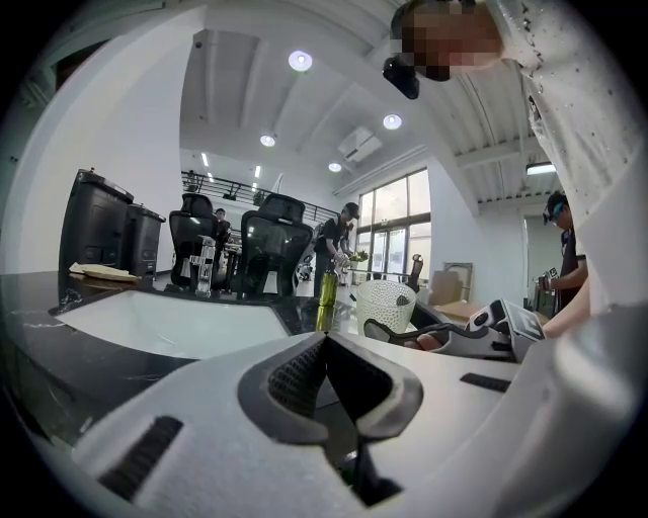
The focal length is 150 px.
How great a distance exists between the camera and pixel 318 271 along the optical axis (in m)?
2.011

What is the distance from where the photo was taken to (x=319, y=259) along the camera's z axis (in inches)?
78.21

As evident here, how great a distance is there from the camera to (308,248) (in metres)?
1.135

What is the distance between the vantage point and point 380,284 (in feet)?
0.790

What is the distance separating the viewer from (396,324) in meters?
0.185

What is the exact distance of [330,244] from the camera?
1778 millimetres

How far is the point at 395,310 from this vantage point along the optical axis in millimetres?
184
